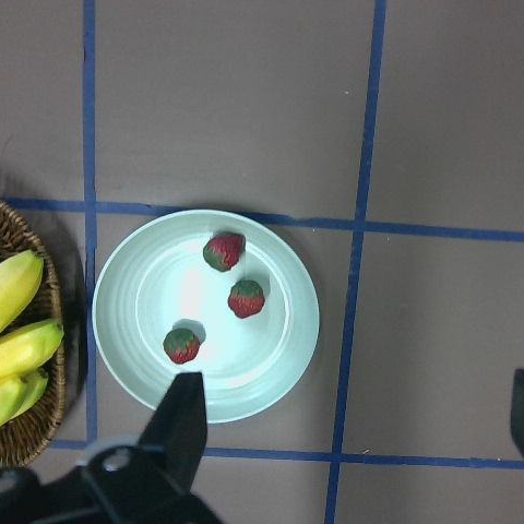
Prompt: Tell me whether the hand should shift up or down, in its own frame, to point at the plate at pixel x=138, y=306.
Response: down

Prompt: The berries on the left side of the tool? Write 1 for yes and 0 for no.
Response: 1

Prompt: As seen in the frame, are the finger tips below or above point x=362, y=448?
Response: above

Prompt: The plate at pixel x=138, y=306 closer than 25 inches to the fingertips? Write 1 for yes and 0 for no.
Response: 1

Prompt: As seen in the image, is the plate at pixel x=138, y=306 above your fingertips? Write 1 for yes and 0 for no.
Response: 1

